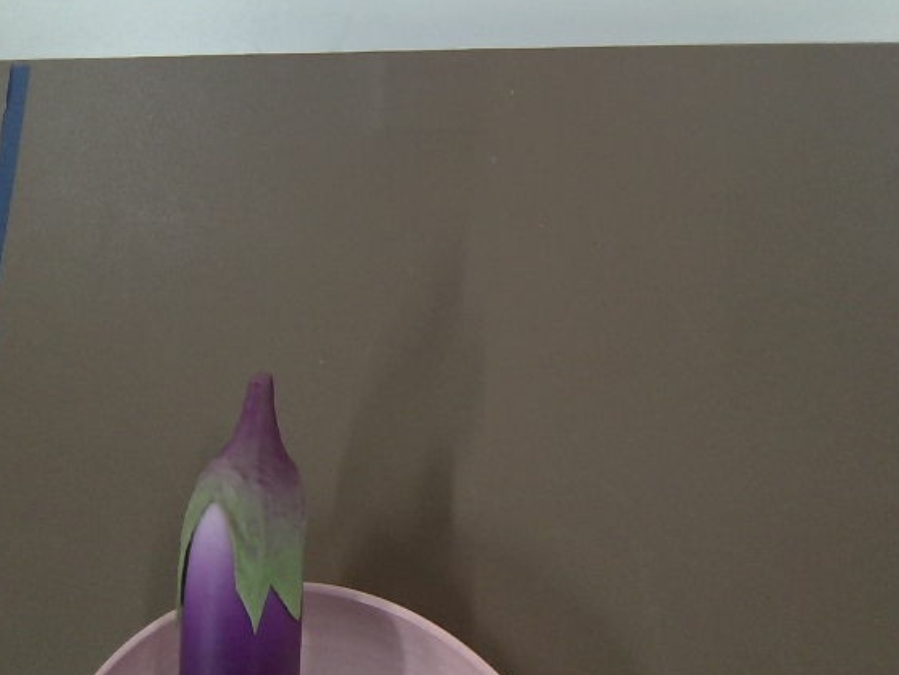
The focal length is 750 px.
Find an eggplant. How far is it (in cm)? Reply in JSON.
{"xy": [241, 548], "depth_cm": 21.4}
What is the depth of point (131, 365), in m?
0.31
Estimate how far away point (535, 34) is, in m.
0.38
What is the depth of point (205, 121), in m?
0.32
